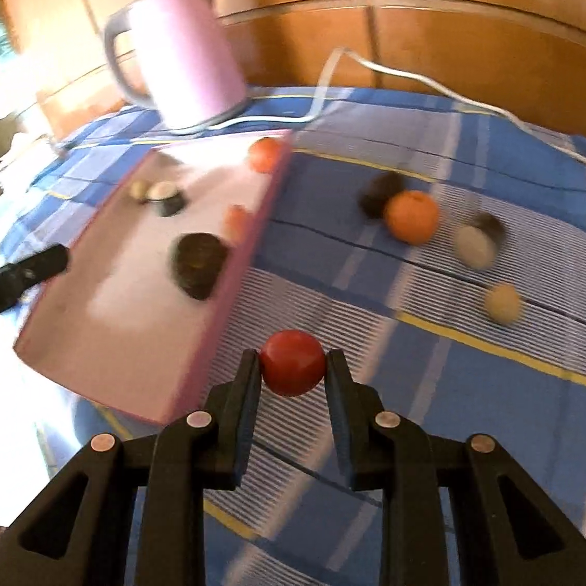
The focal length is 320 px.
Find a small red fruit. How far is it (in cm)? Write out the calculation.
Position in the image: (293, 361)
Edges: (288, 329), (297, 396)
Span in pixels = sqrt((297 - 288)**2 + (396 - 329)**2) = 68 px
Actual span ~ 2.5 cm
Distance from the camera = focal length * actual span / span in pixels = 320 * 2.5 / 68 = 11.8 cm
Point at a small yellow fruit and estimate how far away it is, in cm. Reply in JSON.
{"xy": [502, 303], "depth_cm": 16.3}
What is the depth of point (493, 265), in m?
0.202
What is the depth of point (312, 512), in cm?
12.3
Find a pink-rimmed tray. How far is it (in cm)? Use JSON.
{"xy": [242, 269], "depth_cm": 22.3}
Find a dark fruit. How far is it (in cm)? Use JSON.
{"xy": [380, 191], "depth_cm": 22.9}
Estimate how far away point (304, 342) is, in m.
0.115
